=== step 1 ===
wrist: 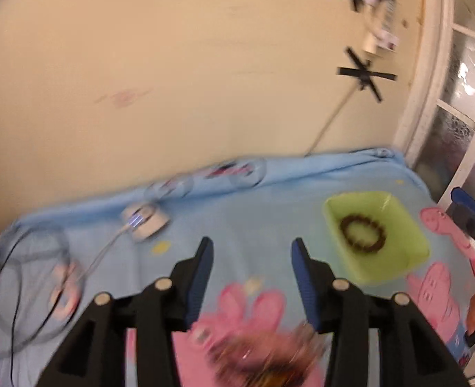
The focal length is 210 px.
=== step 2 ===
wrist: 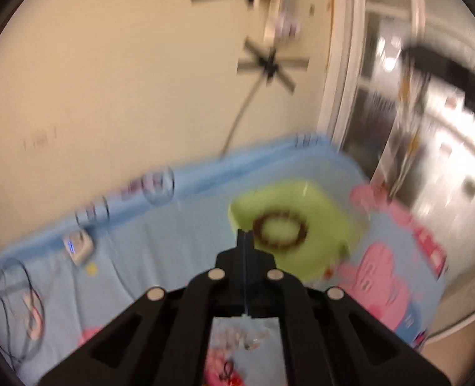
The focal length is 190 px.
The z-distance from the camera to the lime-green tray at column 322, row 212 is 325 mm.
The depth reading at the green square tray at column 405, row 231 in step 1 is 313 mm.
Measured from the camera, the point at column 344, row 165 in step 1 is 480 mm away.
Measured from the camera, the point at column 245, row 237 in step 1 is 348 mm away.
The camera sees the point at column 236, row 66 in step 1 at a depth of 309 mm.
